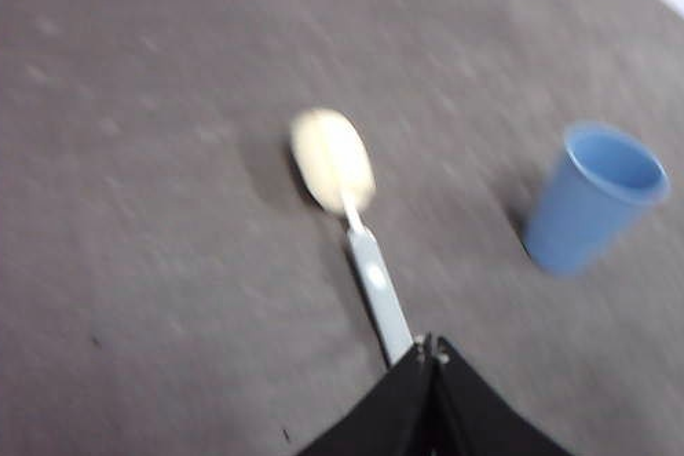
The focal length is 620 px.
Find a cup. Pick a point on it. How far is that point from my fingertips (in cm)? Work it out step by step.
Where the fingertips would meet: pixel (436, 382), depth ≈ 12.3 cm
Cup: pixel (593, 211), depth ≈ 45.6 cm
Ahead = object depth - fingertip depth = 45.6 - 12.3 = 33.3 cm
Right of the fingertips ≈ 11.7 cm
Down from the fingertips ≈ -4.5 cm
Distance = sqrt(ahead^2 + right^2 + down^2) = sqrt(33.3^2 + 11.7^2 + (-4.5)^2) = 35.6 cm
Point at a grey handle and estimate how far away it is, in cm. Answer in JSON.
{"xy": [383, 301], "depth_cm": 42.2}
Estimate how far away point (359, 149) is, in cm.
48.1
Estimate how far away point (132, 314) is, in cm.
37.3
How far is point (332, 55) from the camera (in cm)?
62.6
